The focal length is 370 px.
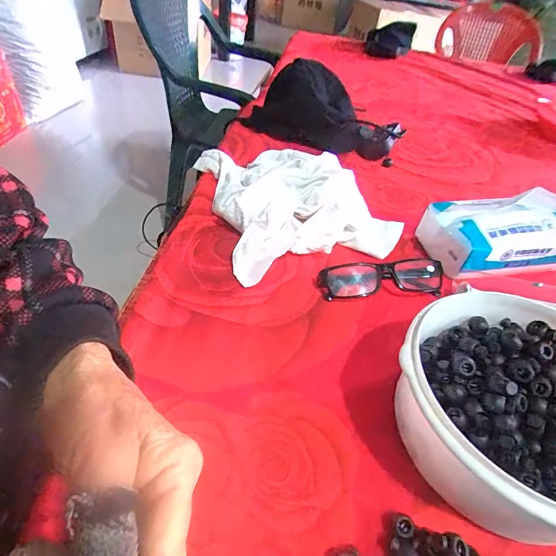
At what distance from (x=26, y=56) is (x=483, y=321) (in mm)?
1982

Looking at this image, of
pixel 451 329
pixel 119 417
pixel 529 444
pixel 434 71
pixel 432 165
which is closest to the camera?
pixel 119 417

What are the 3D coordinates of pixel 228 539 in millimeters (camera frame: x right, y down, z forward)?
(-30, 156, 220)

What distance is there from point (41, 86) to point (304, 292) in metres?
1.84

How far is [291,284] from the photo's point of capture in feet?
1.28

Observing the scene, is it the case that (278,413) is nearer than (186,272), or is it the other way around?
(278,413)

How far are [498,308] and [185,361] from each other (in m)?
0.26

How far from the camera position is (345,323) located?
1.183ft

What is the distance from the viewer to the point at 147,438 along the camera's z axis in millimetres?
178

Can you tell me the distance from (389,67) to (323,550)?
144.1cm

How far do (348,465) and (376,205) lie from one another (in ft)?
1.27

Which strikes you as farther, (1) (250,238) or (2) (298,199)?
(2) (298,199)

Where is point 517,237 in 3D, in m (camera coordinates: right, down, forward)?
(0.262, -0.044, 0.405)

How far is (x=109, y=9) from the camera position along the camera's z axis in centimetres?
211.1

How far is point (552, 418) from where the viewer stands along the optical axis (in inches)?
10.03

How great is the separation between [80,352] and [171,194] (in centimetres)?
99.4

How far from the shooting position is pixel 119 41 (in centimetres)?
214.2

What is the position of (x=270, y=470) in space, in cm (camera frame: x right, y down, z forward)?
(-0.5, 13.3, 25.5)

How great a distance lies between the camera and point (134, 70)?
7.055 ft

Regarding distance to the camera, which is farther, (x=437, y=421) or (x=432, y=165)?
(x=432, y=165)

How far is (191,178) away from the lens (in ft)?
3.58

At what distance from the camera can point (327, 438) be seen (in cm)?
27.3

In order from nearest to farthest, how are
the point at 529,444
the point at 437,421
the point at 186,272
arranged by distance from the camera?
the point at 437,421
the point at 529,444
the point at 186,272
